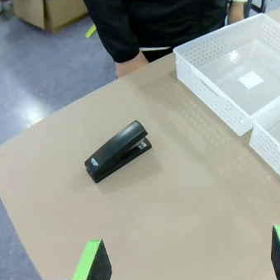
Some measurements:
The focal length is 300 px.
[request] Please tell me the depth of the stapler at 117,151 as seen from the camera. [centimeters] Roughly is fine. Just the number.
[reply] 47
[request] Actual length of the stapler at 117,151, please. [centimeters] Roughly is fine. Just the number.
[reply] 12
